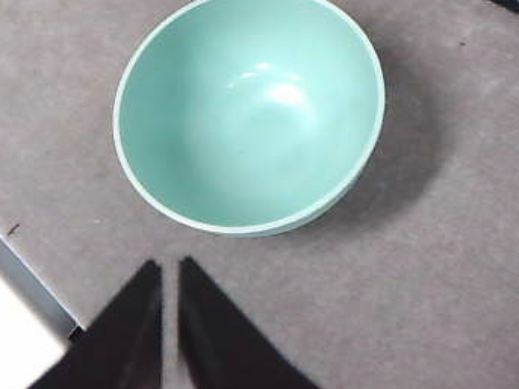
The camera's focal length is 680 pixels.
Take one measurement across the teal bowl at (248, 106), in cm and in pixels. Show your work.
Real size ~ 11.7 cm
Opposite edges: (114, 110), (383, 110)
Size in pixels = 383 - 114 = 269 px
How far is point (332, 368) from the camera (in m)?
0.293
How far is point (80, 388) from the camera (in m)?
0.079
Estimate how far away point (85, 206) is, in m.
0.361
